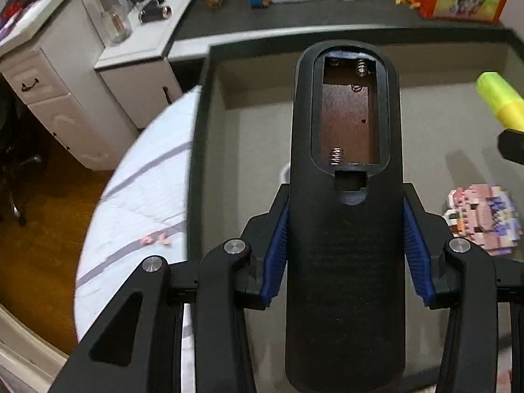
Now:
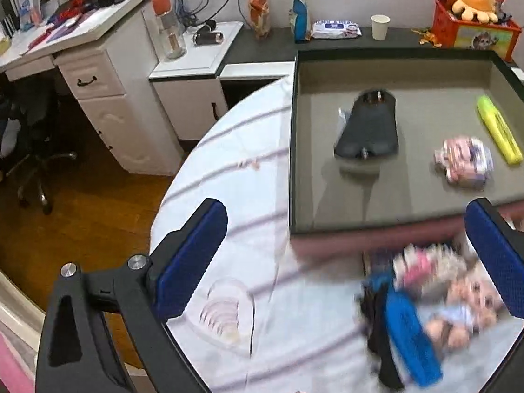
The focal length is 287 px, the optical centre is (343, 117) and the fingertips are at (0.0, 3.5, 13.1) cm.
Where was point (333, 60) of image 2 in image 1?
[270, 54]
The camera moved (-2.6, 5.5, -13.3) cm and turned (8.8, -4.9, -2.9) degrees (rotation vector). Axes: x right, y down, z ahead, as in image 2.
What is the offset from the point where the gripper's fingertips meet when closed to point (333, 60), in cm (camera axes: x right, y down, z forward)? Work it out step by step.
In image 1: (270, 54)
Lens distortion: small
With the camera's turn undone = (270, 54) rotated by (-8.8, 4.9, 2.9) degrees = (299, 97)
Disparity in y = 97 - 60 = 37 px
Pixels from centre = 97 - 117 = -20 px
Depth = (focal length * move down - pixels from centre * move ahead) / disparity = (287 * 5.5 - (-20) * (-13.3)) / 37 = (1578.5 - 266) / 37 = 1312.5 / 37 = 35.5 cm
Right of the camera = (x - centre x) * depth / focal length = (333 - 343) * 35.5 / 287 = -1.2 cm
Down from the camera = (y - centre y) * depth / focal length = (60 - 117) * 35.5 / 287 = -7.1 cm
Offset = (right, down, depth) - fingertips = (-1.2, -7.1, 35.5) - (0.0, 3.5, 13.1) = (-1.2, -10.6, 22.4) cm
Between the fingers? no
